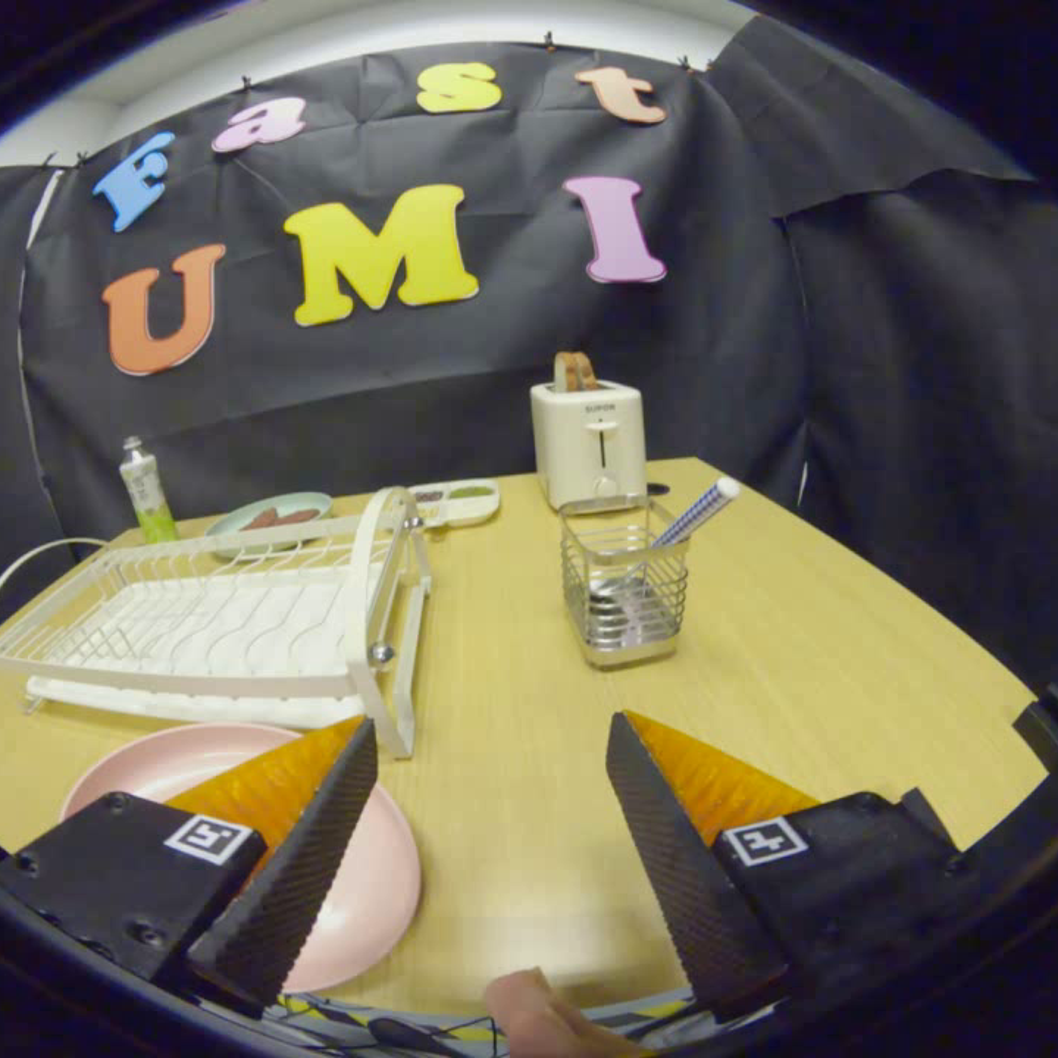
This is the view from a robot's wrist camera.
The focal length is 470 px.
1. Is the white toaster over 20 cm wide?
no
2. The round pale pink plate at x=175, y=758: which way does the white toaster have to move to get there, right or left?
left
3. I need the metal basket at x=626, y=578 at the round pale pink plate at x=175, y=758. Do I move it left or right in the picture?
left
